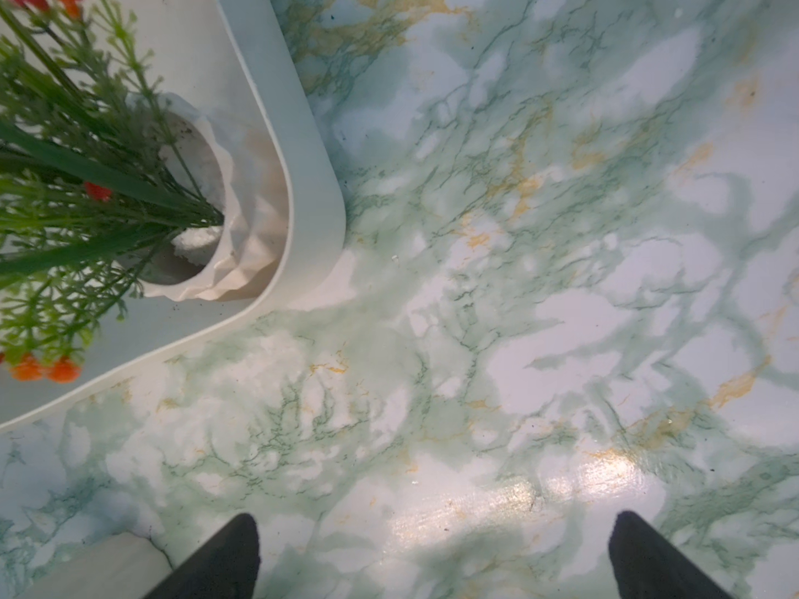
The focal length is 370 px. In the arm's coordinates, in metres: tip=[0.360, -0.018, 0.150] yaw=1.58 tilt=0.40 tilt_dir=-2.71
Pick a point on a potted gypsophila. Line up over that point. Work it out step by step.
Potted gypsophila: pixel (49, 180)
Going straight down, the gripper lands at: (461, 389)
Offset right in the image: about -0.120 m
Offset up in the image: about 0.090 m
Image right, in the arm's axes = (cos(yaw), sin(yaw)) = (cos(1.58), sin(1.58)) = (-0.009, 1.000)
Image up, in the arm's axes = (-sin(yaw), cos(yaw)) = (-1.000, -0.009)
Move = offset right * image right + offset up * image up = -0.120 * (-0.009, 1.000) + 0.090 * (-1.000, -0.009) = (-0.089, -0.121) m
Target = tip + move = (0.360, -0.018) + (-0.089, -0.121) = (0.271, -0.139) m
Distance to move = sqrt((-0.089)^2 + (-0.121)^2) = 0.150 m
Already lined up (within 0.02 m)? 0.150 >= 0.02, so no
